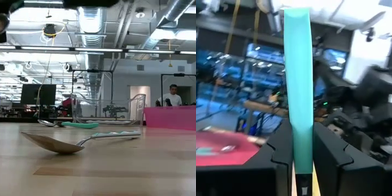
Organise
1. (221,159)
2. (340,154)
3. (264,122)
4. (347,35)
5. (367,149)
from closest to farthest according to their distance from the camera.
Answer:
(340,154)
(367,149)
(221,159)
(264,122)
(347,35)

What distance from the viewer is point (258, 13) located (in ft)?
13.75

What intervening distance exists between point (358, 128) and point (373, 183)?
0.927 ft

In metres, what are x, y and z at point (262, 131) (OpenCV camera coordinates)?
(-0.551, 0.596, 3.062)

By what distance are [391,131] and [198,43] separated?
15.951ft

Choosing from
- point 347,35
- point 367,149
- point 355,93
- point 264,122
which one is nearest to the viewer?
point 367,149

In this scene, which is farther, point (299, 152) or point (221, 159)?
point (221, 159)

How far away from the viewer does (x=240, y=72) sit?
4.27 metres

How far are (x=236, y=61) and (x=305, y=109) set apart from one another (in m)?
4.49

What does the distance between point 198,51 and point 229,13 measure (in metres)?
1.20

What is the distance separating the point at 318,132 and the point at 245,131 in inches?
88.49

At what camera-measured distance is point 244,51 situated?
4.25 meters

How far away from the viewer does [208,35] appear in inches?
166.25

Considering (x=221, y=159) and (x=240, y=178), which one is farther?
(x=221, y=159)

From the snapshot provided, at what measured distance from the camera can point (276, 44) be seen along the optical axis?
426.8cm

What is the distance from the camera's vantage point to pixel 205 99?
4.29 m

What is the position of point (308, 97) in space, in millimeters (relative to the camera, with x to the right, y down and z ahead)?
(7, 0, 93)

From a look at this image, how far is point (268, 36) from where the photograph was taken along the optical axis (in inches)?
167.17

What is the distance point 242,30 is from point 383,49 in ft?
11.53

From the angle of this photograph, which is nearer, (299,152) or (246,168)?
(246,168)

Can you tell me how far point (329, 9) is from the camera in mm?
3855

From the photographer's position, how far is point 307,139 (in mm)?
94

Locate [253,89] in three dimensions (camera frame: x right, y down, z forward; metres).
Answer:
(-0.995, -0.221, 4.330)
